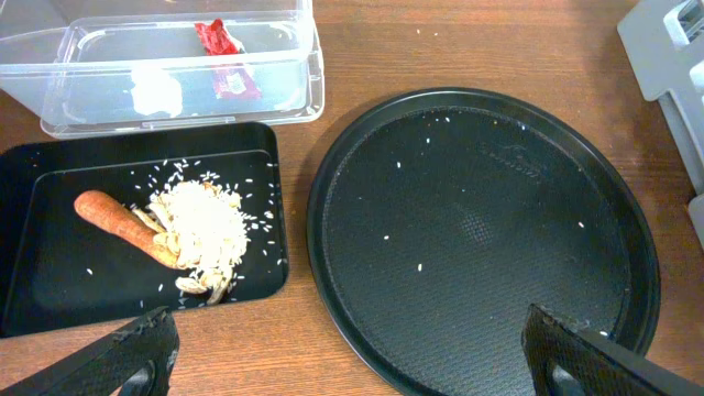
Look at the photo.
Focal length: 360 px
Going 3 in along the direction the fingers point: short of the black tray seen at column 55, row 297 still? Yes
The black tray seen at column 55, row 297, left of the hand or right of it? left
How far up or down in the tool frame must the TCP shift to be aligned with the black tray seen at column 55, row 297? 6.0 in down
